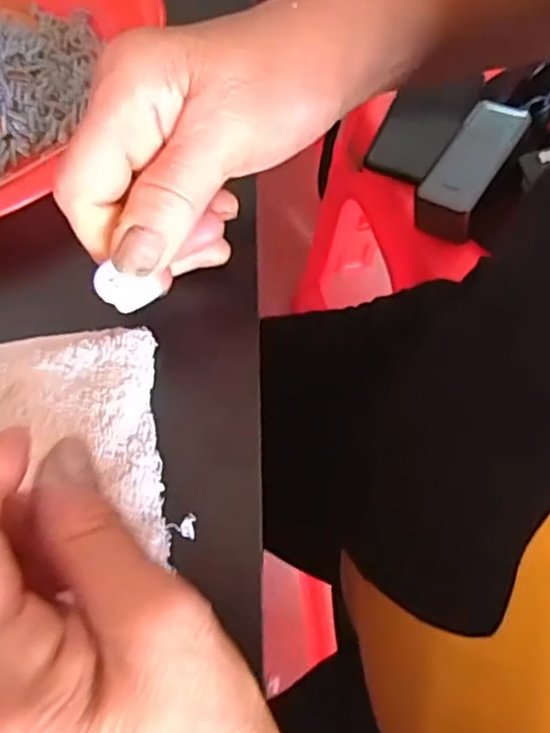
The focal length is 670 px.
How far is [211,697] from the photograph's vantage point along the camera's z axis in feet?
0.50

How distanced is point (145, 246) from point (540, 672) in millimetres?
179

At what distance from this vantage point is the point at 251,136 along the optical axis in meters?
0.22

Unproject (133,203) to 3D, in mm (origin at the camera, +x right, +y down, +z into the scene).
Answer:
(-48, -55, 222)

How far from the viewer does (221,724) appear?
152mm

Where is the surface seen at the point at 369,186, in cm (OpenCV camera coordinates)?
(10.2, -20.0, 73.8)

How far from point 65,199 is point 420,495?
0.26 m

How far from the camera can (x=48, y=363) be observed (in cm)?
25.6

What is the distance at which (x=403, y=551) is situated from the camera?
0.38 meters

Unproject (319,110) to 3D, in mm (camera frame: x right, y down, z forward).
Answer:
(15, -90, 231)

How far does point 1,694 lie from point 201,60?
17.7cm

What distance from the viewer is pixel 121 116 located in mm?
210

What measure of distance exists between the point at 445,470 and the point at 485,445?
2.6 centimetres

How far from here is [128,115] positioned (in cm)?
21.0

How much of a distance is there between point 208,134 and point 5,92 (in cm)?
18.2

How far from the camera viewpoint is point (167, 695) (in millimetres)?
146

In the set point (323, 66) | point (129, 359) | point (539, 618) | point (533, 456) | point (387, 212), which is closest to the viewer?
point (539, 618)

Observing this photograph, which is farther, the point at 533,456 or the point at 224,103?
the point at 533,456

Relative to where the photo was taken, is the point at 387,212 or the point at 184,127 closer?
the point at 184,127

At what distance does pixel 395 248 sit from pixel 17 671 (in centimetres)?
64.2

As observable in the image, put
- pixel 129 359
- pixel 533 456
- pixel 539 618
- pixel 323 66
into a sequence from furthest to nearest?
pixel 533 456 > pixel 129 359 > pixel 323 66 > pixel 539 618

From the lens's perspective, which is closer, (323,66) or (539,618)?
(539,618)

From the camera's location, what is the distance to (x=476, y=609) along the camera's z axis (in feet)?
1.17
